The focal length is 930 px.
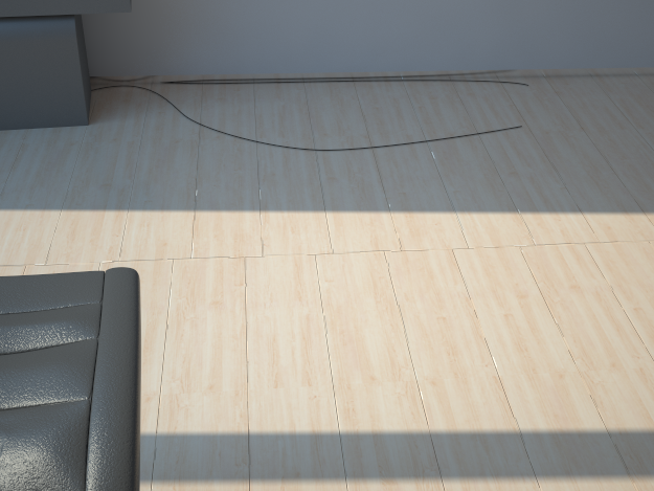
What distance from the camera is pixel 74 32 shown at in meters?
4.00

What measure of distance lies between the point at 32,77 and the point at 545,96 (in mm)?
2400

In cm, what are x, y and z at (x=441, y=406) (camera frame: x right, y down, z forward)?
(33, 46, 266)

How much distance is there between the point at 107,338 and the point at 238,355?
1.10m

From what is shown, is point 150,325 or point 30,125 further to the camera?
point 30,125

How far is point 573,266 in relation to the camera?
3278 mm

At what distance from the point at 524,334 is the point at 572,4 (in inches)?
90.1

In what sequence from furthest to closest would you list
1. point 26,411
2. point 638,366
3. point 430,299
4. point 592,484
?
point 430,299 > point 638,366 > point 592,484 > point 26,411

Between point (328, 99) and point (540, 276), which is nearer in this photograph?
point (540, 276)

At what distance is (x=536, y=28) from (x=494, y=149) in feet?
3.06

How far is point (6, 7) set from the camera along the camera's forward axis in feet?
12.9

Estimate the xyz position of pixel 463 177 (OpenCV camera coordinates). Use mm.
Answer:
(565, -282, 3833)

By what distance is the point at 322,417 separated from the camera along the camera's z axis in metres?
2.62

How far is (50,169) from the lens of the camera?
3.85 m

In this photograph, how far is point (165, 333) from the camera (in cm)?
294

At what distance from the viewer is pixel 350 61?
4646mm

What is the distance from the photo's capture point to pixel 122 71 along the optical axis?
4.58m

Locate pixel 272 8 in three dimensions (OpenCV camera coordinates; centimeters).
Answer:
(-26, -114, 447)

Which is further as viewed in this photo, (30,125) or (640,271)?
(30,125)

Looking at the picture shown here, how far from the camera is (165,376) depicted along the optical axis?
9.06 feet

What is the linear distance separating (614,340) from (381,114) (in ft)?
5.98

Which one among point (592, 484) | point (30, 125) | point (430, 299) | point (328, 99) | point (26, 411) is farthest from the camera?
point (328, 99)

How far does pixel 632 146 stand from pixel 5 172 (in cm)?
269
